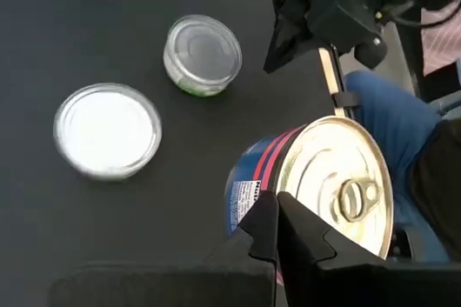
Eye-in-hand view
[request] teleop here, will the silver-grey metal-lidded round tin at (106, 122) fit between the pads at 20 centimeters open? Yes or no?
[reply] yes
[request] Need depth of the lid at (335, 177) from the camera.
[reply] It's 13.5 centimeters away.
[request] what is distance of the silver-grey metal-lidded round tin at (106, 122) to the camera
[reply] About 25.1 centimeters from the camera.
